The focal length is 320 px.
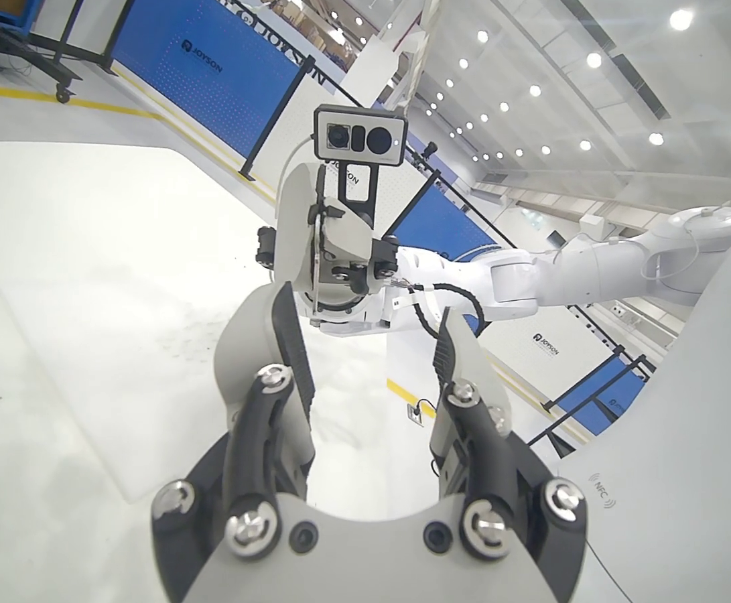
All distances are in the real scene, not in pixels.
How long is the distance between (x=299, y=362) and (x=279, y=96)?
346.7 cm

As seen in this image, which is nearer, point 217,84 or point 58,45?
point 58,45

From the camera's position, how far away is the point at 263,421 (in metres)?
0.078

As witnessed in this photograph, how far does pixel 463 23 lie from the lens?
4.947m

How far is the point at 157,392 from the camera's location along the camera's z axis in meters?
0.268

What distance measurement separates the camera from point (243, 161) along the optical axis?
3.188 m

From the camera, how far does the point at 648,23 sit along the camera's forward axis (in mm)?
2996

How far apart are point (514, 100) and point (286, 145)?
4674 mm

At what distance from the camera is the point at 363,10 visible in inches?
214.19

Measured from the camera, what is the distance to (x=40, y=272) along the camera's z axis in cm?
27.4

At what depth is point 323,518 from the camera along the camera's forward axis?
0.200 ft

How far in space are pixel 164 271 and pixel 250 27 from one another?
337.4 centimetres

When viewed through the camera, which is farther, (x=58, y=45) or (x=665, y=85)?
(x=665, y=85)

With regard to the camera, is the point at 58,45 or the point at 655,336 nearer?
the point at 58,45

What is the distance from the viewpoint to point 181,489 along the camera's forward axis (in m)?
0.069

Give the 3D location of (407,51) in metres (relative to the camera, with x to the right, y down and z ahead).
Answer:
(0.702, -4.174, 5.341)

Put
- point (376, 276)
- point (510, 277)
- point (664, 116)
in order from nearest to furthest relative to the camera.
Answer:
point (376, 276) → point (510, 277) → point (664, 116)

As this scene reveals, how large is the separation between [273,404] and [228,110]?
363.8cm

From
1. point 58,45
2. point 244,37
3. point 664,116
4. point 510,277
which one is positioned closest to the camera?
point 510,277

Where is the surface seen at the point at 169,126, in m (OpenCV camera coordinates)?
(-1.742, -1.553, 2.867)

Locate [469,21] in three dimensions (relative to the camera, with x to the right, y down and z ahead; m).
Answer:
(1.603, -4.354, 4.847)

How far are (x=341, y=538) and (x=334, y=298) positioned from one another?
0.623 feet

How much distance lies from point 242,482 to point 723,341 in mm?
409
